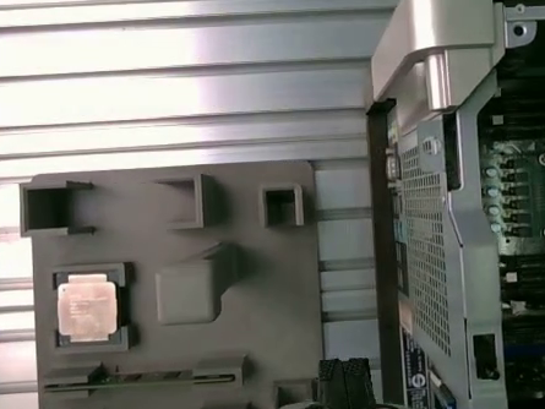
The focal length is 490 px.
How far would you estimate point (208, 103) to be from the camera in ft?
1.258

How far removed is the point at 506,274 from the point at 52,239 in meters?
0.339

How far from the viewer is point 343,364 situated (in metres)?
0.157

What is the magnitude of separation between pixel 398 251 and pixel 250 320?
0.124 meters

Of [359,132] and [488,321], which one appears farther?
[359,132]

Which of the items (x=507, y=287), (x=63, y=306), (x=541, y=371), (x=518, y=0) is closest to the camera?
(x=518, y=0)

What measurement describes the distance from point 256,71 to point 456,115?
19.6 centimetres

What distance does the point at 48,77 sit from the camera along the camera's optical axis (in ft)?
1.286

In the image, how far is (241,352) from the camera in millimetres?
377

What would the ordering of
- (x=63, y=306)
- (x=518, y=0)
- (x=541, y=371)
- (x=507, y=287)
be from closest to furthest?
(x=518, y=0)
(x=541, y=371)
(x=507, y=287)
(x=63, y=306)

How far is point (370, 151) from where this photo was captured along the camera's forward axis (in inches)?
14.13

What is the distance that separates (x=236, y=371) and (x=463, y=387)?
7.15 inches

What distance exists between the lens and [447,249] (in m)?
0.227

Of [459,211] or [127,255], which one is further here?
[127,255]

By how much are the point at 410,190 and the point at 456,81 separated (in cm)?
10.0

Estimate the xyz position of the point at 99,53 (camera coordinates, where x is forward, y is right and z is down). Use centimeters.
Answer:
(38.9, -13.5, -11.9)

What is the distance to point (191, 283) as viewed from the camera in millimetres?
238

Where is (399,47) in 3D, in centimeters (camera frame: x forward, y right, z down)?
(23.6, 6.4, -7.9)

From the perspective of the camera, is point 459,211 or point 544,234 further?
point 544,234

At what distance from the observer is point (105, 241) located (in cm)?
38.3

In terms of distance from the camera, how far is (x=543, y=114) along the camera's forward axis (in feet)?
1.139

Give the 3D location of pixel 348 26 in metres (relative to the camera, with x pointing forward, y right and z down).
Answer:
(0.376, 0.060, -0.141)

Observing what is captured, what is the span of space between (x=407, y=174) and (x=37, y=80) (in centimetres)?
29.5
